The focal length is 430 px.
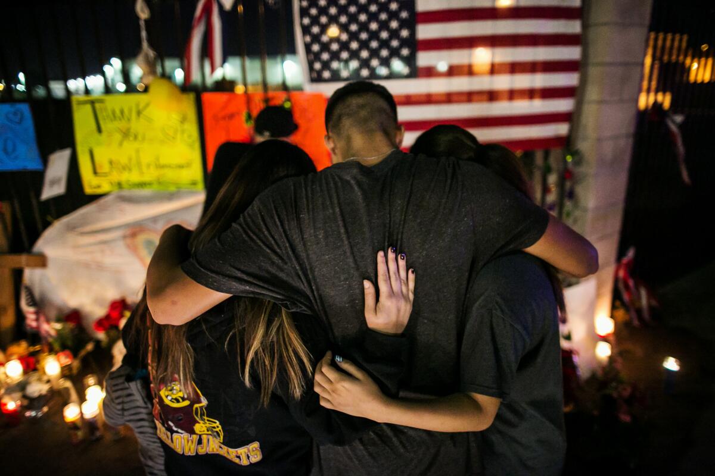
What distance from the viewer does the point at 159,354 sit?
5.23ft

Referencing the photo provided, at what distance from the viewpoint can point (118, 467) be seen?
10.2ft

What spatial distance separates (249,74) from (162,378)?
9.67 ft

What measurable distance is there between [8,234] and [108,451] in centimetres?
241

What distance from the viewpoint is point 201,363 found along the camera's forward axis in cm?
148

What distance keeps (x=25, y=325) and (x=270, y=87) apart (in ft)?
11.0

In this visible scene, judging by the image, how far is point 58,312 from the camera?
14.1ft

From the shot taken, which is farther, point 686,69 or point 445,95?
point 686,69

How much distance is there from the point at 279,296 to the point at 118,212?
10.7 feet

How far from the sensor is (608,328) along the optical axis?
152 inches

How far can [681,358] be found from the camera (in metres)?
4.16

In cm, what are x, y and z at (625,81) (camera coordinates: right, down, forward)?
(228, -134, 363)

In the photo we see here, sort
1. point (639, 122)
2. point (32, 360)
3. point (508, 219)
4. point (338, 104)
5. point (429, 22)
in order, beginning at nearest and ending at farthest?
point (508, 219), point (338, 104), point (429, 22), point (32, 360), point (639, 122)

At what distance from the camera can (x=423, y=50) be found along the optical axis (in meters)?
3.23

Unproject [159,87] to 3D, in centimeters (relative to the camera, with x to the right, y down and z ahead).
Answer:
(-155, -119, 335)

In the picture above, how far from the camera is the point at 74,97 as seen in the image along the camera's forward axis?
12.3 feet

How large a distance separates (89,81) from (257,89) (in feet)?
5.04

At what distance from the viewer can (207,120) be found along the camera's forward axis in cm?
359

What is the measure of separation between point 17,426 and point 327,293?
3654 mm

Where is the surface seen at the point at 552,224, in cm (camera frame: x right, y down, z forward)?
(69, -5, 151)

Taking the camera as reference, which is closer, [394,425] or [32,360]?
[394,425]

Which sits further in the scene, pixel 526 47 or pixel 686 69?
pixel 686 69

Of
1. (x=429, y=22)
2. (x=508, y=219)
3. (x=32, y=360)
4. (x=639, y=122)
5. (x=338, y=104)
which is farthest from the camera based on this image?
(x=639, y=122)
